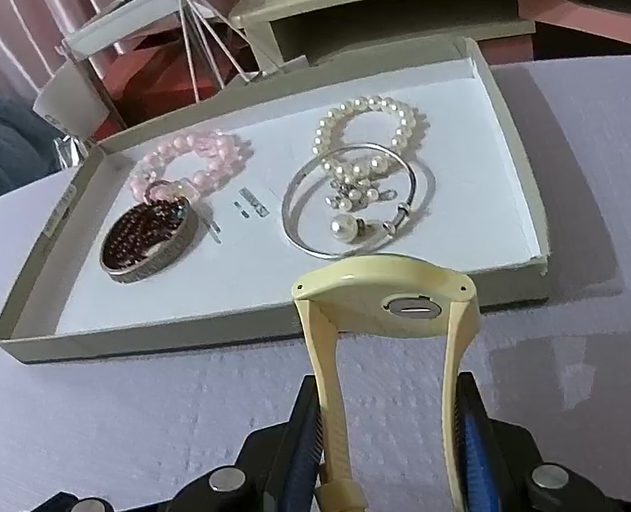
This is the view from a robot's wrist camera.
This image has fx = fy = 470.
If I'm looking through this camera, how far away is the spot at x=76, y=492? Reply in plain English. Answer: The camera depth at the spot at x=76, y=492 is 7.1 inches.
With the spot at x=405, y=188 as zero, what's the depth of the spot at x=497, y=71? Reply in plain English. Answer: The depth of the spot at x=497, y=71 minus the depth of the spot at x=405, y=188 comes out to 2.1 inches.
What's the range from the camera to the spot at x=158, y=236? Reply in plain English. Answer: The camera is separated from the spot at x=158, y=236 by 10.5 inches.
